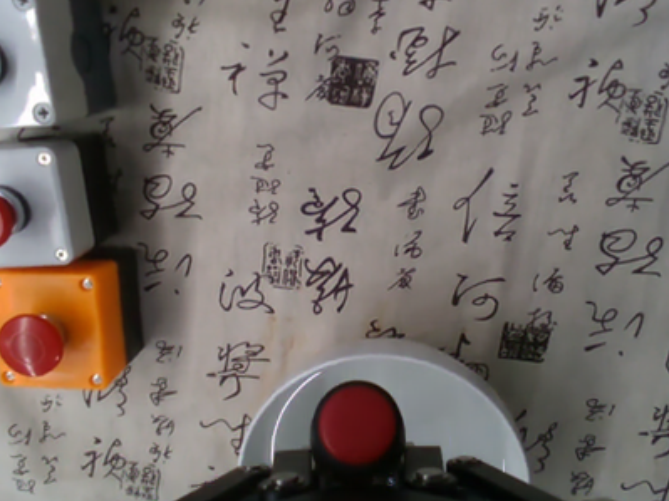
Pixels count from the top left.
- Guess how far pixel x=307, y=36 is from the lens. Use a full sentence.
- The depth of pixel x=307, y=36 is 47.2 cm.
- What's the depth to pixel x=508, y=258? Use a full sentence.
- Along the camera's viewing axis, pixel x=508, y=258 is 49.5 cm out.
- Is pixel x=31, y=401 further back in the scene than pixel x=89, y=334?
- Yes
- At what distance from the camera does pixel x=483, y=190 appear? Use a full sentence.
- Pixel x=483, y=190 has a depth from the camera of 48.8 cm.
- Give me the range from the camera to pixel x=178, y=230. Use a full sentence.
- The camera sees pixel x=178, y=230 at a depth of 52.1 cm.
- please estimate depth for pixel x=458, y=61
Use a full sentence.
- Looking through the camera, pixel x=458, y=61 is about 45.8 cm away.
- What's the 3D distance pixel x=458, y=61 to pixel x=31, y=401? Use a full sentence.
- The actual distance between pixel x=458, y=61 and pixel x=31, y=401 is close to 39.5 cm.
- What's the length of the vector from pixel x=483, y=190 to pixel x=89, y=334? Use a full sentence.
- The real-world distance between pixel x=483, y=190 and pixel x=89, y=334 is approximately 26.7 cm.
